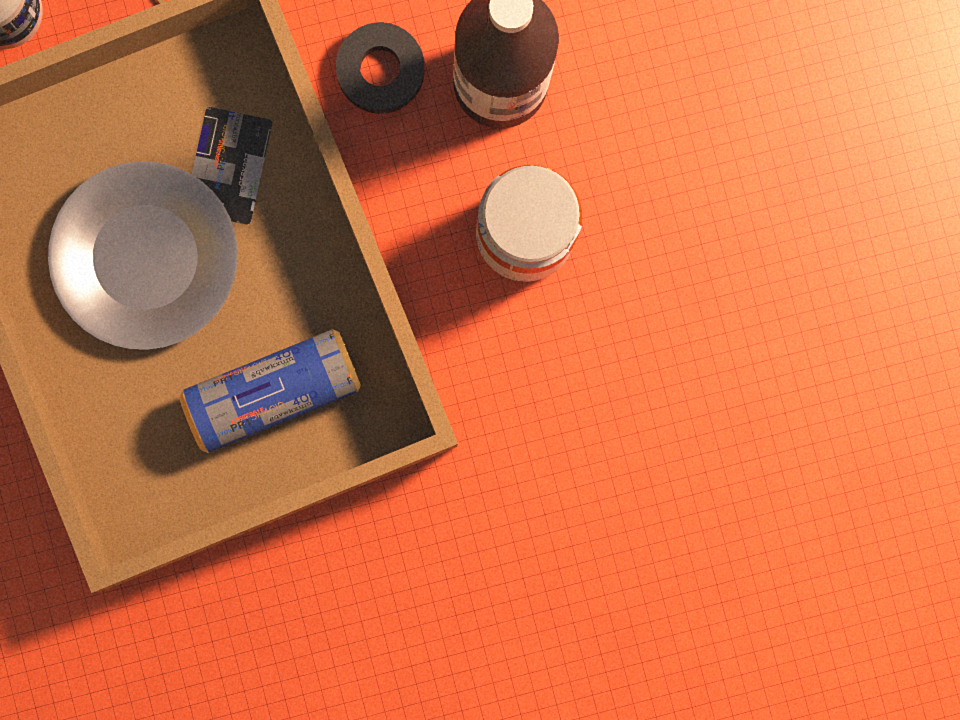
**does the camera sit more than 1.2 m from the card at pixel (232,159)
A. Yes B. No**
A

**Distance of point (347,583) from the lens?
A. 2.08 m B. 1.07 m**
A

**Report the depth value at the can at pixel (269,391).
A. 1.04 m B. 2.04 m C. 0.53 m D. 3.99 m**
B

